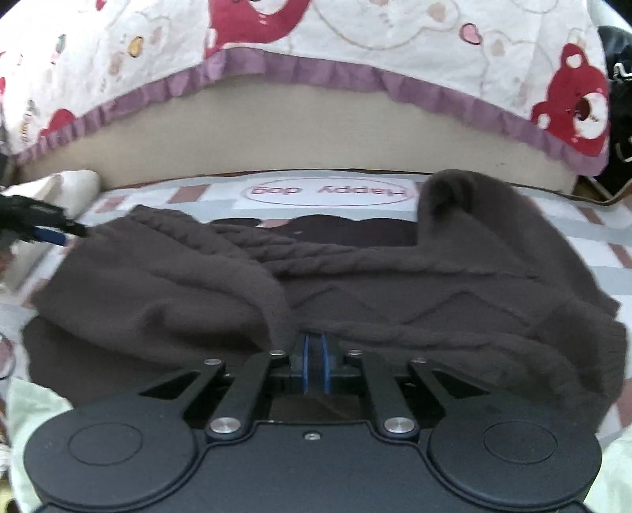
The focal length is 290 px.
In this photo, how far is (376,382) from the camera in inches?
3.02

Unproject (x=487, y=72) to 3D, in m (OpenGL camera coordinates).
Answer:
(0.266, 0.319, -0.326)

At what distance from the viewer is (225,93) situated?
1.356 feet

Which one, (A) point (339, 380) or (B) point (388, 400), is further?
(A) point (339, 380)

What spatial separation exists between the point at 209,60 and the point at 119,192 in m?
0.38

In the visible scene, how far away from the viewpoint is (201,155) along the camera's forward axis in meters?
0.50

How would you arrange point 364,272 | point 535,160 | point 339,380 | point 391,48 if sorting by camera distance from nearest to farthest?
point 339,380
point 364,272
point 391,48
point 535,160

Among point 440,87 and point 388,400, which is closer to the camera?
point 388,400

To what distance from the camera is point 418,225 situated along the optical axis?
1.080 feet

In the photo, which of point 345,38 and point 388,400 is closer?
point 388,400

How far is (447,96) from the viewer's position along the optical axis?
36.9 centimetres

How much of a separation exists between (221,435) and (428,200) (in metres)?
0.34

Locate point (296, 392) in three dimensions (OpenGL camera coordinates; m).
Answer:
(-0.007, -0.039, -0.091)

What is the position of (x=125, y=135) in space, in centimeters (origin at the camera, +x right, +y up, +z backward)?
(-39.6, 28.6, -45.9)

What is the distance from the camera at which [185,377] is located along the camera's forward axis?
8.1 cm

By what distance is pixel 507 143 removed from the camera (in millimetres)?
420

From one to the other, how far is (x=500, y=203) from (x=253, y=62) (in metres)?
0.39

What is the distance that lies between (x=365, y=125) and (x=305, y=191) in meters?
0.15

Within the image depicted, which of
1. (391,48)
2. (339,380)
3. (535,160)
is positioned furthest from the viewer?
(535,160)

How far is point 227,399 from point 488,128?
523mm

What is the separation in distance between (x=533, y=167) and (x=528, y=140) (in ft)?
0.24

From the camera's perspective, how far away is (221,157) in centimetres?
49.9

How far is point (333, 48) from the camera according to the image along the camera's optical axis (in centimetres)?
35.3
